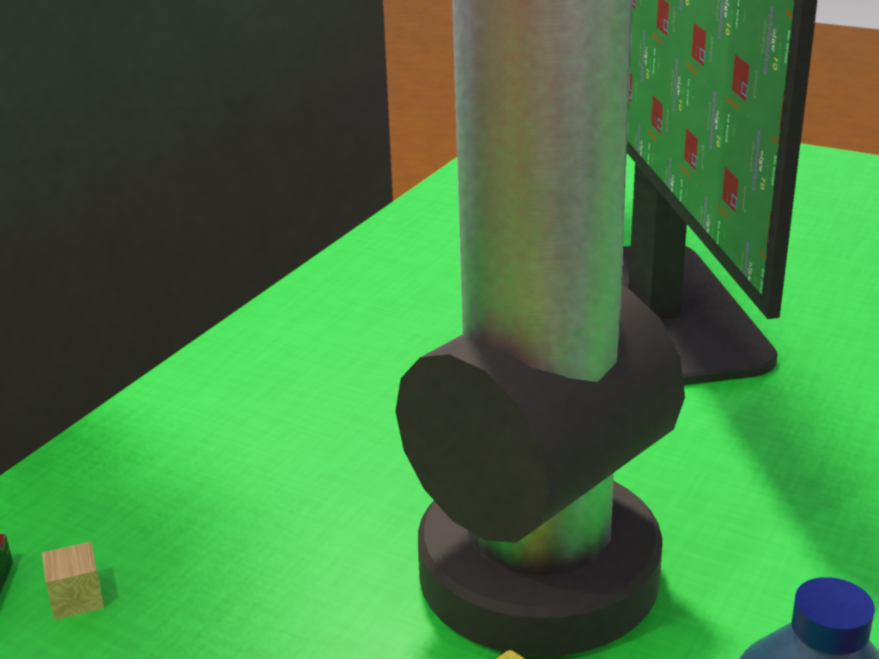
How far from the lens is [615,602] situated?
26.17 inches

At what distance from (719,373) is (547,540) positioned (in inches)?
11.55

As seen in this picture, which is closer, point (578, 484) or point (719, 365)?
point (578, 484)

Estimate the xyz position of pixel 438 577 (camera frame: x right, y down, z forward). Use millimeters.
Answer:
(-1, 135, 685)

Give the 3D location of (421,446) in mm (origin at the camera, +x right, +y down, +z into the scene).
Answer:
(-9, 62, 666)

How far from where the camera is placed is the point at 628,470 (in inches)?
32.33

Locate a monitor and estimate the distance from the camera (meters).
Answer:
(715, 169), 0.776 meters

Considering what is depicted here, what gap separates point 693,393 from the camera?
90.2cm

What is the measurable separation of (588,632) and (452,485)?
0.107m

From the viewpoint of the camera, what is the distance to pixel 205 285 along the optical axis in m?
1.330

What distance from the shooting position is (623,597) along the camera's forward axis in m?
0.667

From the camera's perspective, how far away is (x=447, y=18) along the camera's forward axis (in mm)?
4923

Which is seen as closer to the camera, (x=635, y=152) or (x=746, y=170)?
(x=746, y=170)

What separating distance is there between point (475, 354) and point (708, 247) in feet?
0.818

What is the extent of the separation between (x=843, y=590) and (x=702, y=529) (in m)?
0.273

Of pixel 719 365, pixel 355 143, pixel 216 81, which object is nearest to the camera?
pixel 719 365

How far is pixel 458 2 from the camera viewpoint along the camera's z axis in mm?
558

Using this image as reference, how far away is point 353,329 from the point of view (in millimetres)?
998
